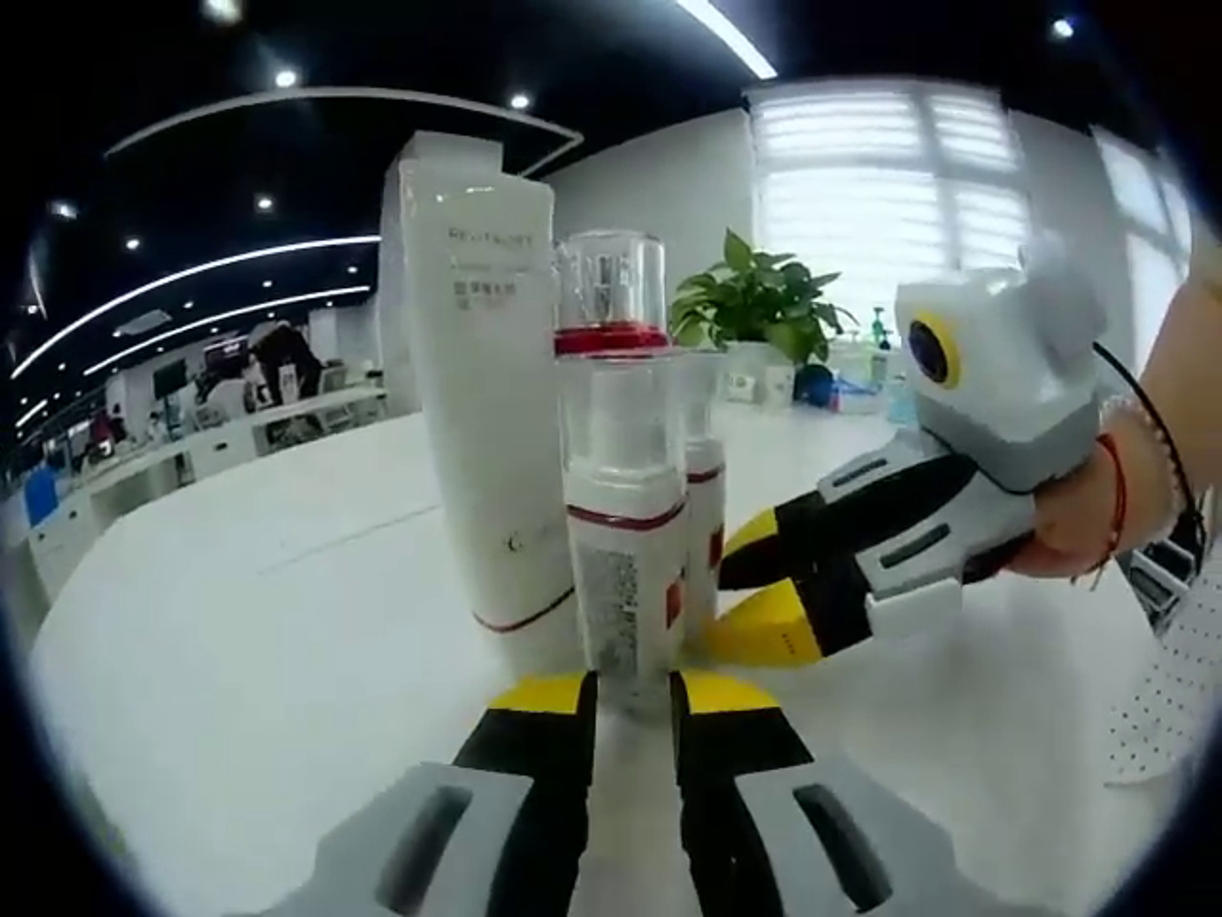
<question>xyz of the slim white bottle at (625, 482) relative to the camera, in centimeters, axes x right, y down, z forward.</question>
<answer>(-0.1, 0.0, 9.6)</answer>
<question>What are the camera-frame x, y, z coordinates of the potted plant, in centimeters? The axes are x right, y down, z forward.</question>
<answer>(26.1, -37.7, 73.2)</answer>
